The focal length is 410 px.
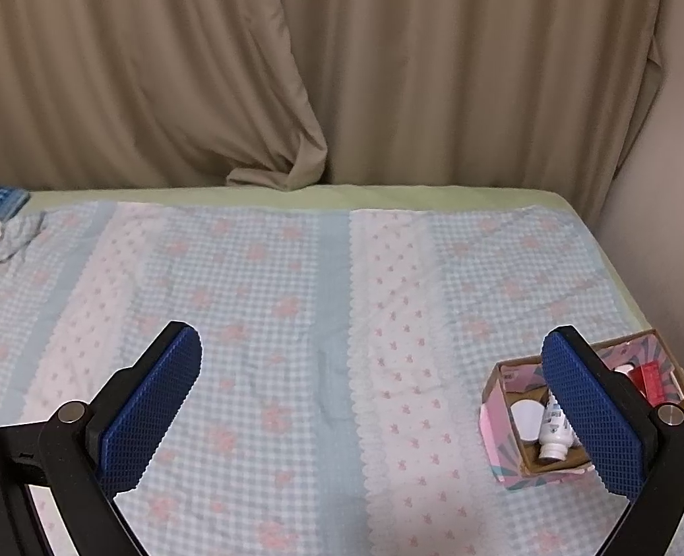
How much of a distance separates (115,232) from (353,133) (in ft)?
2.073

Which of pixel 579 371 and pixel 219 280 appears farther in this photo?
pixel 219 280

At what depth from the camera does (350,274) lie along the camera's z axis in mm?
781

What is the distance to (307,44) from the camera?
2.586 ft

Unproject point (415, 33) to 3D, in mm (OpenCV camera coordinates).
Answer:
(157, -539, 771)

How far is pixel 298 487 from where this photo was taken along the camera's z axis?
19.40 inches

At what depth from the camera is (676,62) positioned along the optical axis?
1.925 ft

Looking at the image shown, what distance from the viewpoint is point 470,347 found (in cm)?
64.8

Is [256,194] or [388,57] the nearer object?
[388,57]

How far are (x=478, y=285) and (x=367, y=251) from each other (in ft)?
0.766

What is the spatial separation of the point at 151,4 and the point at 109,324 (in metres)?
0.683

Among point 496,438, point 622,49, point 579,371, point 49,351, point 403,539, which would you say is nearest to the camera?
point 579,371

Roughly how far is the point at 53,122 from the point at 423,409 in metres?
1.170

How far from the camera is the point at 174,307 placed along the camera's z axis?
2.331ft

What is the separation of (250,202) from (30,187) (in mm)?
791

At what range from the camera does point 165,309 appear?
27.89 inches

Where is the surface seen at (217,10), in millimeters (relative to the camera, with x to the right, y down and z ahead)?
(-278, -549, 692)

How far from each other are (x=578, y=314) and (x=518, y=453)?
367 millimetres

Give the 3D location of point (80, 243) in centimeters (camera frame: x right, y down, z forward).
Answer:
(-63.2, -5.7, 83.0)

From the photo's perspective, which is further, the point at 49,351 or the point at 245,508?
the point at 49,351

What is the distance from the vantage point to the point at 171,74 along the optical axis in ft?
2.601

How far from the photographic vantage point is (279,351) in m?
0.653

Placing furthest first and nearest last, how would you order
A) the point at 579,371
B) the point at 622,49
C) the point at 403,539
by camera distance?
1. the point at 622,49
2. the point at 403,539
3. the point at 579,371
